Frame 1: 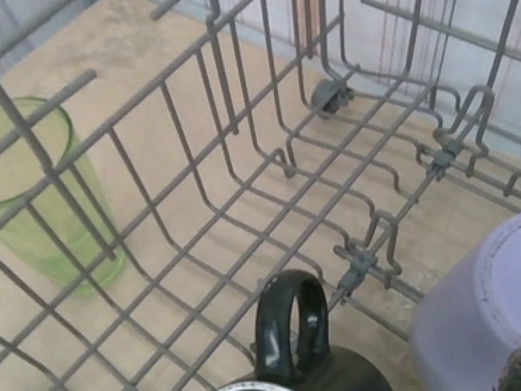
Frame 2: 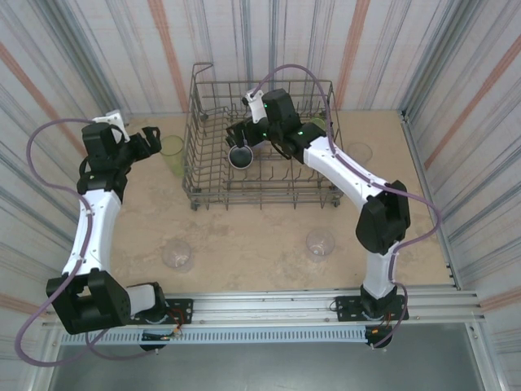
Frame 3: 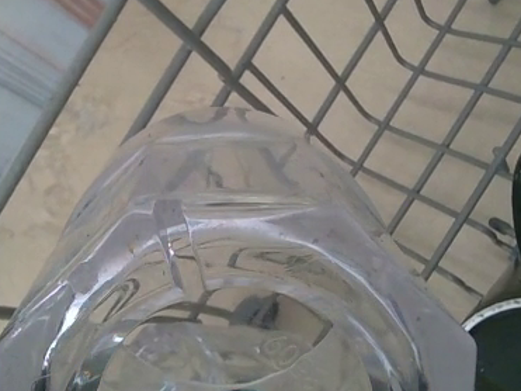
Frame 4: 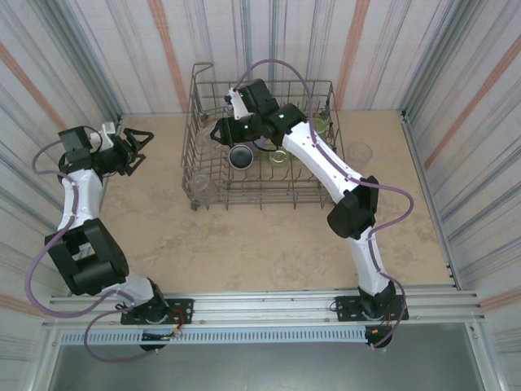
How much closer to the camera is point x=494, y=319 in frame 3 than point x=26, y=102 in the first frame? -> 143 mm.
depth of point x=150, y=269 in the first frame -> 418 mm.
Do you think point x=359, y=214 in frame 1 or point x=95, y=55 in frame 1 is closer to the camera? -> Point x=359, y=214 in frame 1.
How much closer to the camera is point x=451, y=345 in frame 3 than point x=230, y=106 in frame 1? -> 291 mm.
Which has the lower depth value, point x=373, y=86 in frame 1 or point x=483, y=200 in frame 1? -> Point x=483, y=200 in frame 1.
